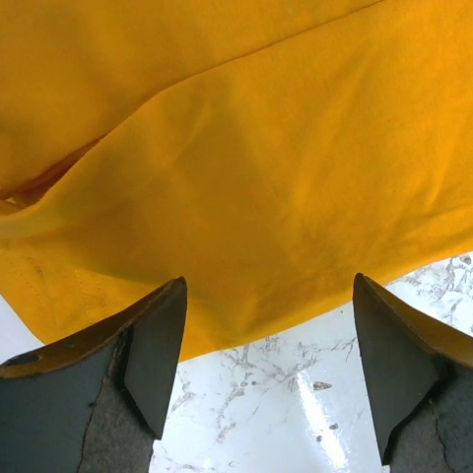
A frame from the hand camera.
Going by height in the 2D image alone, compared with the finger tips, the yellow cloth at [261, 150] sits higher.
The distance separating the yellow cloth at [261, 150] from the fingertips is 56 mm.
